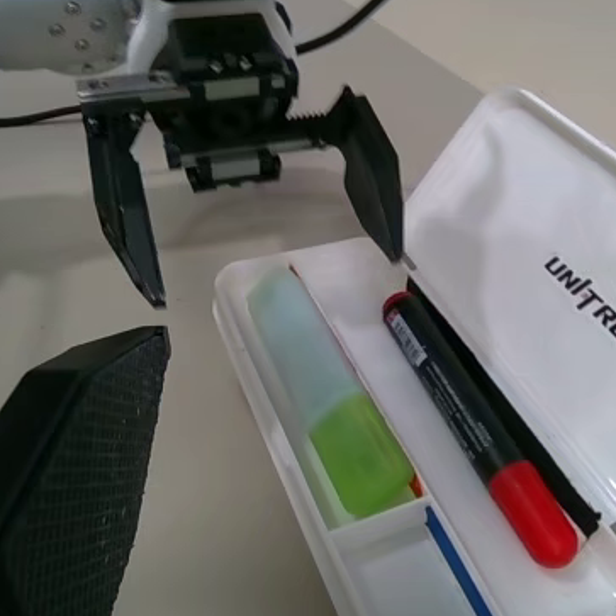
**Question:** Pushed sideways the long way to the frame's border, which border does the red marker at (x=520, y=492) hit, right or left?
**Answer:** left

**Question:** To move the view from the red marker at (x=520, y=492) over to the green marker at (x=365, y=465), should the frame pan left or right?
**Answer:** left

